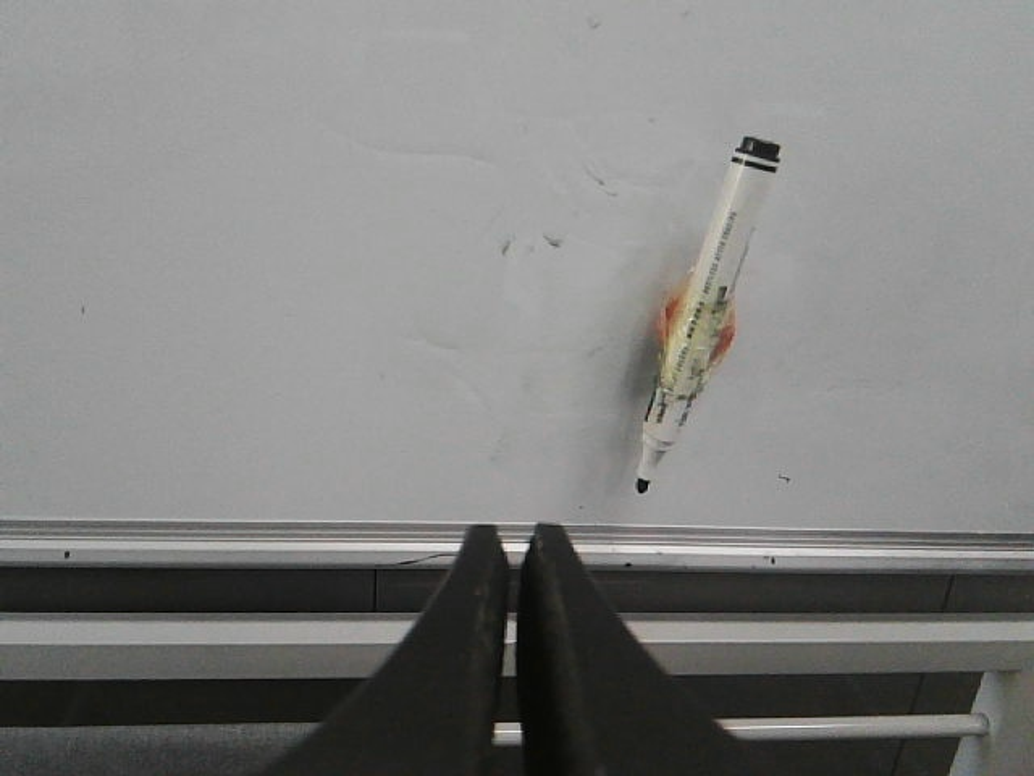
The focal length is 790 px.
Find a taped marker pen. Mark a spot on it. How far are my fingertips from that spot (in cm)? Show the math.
Where the fingertips would meet: at (515, 582), depth ≈ 11.6 cm
Taped marker pen: at (701, 311), depth ≈ 27.8 cm
Forward = object depth - fingertip depth = 27.8 - 11.6 = 16.2 cm
Right of the fingertips ≈ 6.5 cm
Down from the fingertips ≈ -4.9 cm
Distance = √(forward² + right² + down²) = √(16.2² + 6.5² + (-4.9)²) = 18.1 cm
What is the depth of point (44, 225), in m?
0.272
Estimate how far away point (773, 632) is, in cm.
35.8
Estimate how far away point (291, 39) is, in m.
0.259
